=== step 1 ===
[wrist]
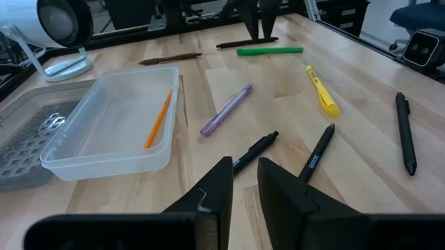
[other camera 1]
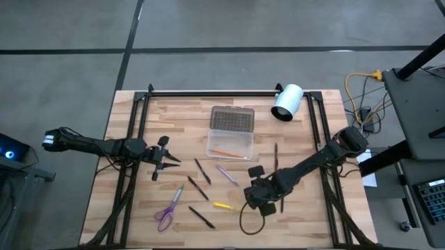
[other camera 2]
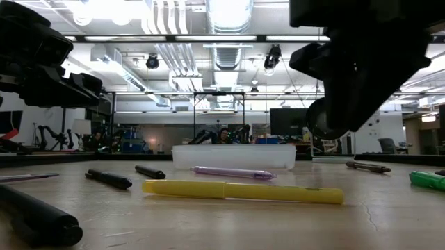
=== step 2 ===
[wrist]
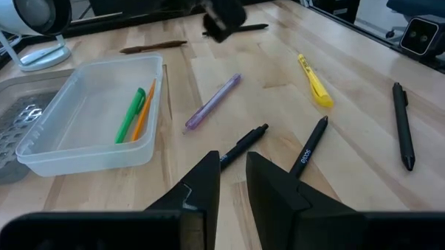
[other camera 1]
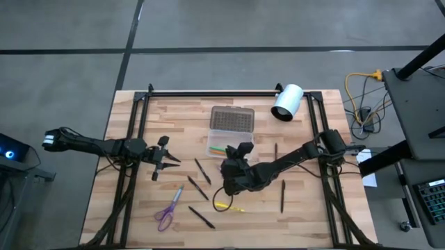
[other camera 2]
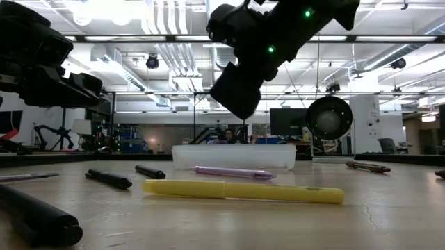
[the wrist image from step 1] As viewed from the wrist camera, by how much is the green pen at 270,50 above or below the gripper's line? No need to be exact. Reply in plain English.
Looking through the wrist camera, the vertical separation between the gripper's forward line and the green pen at 270,50 is 46 mm up.
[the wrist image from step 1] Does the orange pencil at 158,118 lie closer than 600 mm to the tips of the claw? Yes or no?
yes
